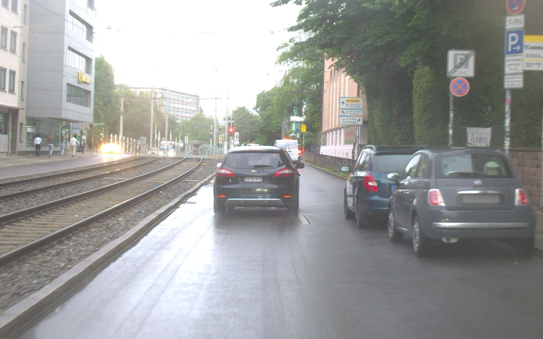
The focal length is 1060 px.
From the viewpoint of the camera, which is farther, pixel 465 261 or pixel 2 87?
pixel 2 87

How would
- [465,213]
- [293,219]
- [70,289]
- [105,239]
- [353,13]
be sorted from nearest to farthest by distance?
[70,289] < [465,213] < [105,239] < [293,219] < [353,13]

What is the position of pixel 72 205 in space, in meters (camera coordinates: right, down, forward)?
(-4.50, 0.80, 24.02)

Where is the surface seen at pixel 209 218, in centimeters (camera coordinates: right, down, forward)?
(-124, 99, 2134)

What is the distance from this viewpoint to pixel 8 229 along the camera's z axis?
698 inches

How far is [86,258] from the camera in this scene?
1335cm

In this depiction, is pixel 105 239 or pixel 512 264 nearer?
pixel 512 264

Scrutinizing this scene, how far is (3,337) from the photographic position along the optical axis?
7.93 meters

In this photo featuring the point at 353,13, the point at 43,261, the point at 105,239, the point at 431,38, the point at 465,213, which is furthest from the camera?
the point at 353,13

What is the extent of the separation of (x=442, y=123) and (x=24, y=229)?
27.7m

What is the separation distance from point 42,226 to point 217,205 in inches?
172

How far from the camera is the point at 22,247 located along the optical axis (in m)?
15.1

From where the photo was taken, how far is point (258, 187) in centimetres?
2136

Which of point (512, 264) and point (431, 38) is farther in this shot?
point (431, 38)

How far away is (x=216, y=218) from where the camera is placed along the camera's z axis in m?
21.5

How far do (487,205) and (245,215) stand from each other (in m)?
8.54

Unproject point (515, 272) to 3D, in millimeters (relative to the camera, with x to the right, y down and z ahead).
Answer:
(2926, 1231, 12768)

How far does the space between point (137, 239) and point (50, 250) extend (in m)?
1.78

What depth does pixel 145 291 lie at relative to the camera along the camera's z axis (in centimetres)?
1103

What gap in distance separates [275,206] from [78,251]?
8.43 metres

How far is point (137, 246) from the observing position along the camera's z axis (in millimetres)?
15697

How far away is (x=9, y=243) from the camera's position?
621 inches

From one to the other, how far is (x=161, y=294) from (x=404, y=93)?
1614 inches
